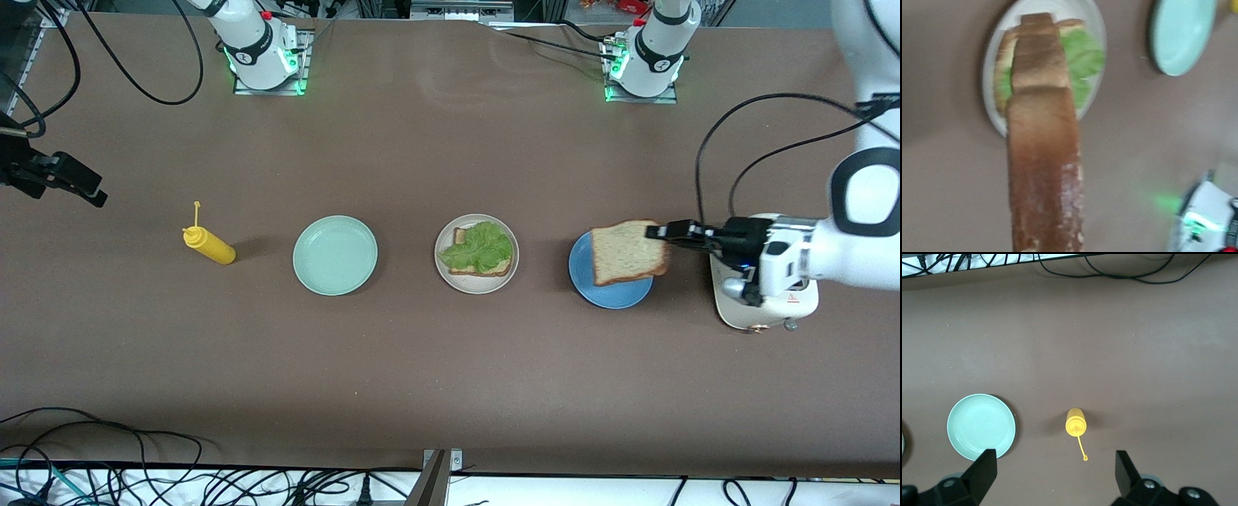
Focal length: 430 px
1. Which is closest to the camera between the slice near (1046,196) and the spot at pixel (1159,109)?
The slice near (1046,196).
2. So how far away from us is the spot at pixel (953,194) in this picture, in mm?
513 millimeters.
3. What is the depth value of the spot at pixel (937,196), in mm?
496 millimeters.
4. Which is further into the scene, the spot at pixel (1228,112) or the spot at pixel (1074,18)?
The spot at pixel (1228,112).
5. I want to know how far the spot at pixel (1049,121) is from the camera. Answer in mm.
115 millimeters.
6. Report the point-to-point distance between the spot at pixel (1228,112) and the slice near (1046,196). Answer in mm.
1155 millimeters.
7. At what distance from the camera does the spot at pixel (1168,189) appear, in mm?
1022 millimeters.
